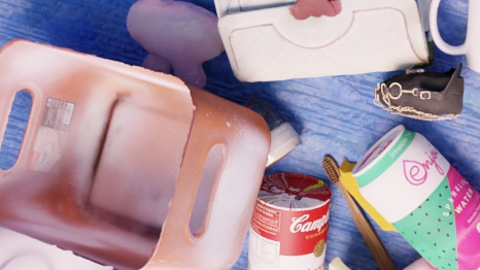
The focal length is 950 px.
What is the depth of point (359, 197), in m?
1.019
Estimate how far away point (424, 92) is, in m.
0.891
